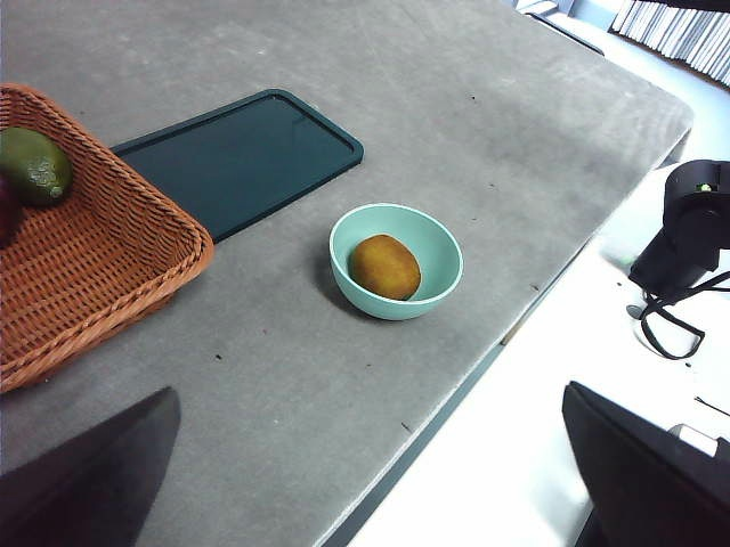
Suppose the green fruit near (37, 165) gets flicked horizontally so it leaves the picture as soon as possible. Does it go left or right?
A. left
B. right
A

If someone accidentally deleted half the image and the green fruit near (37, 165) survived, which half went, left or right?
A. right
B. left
A

